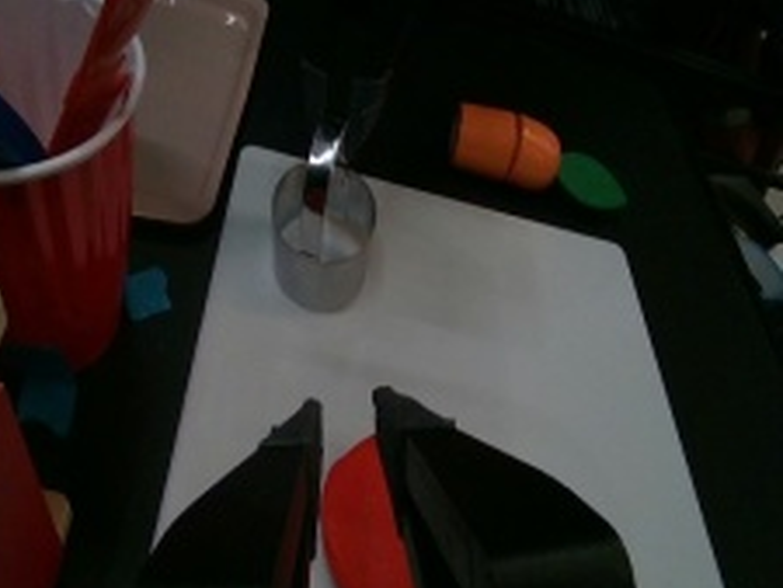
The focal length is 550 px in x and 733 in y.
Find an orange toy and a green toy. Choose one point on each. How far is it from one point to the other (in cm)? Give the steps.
Orange toy: pixel (509, 140), depth: about 36.3 cm
Green toy: pixel (596, 182), depth: about 39.1 cm
Gap in the image plane: about 7.4 cm
Depth gap = 39.1 - 36.3 = 2.8 cm
Distance = sqrt(gap in the image plane^2 + depth gap^2) = sqrt(7.4^2 + 2.8^2) = 7.9 cm
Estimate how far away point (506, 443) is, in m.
0.279
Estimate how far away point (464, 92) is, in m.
0.433
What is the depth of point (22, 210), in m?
0.177
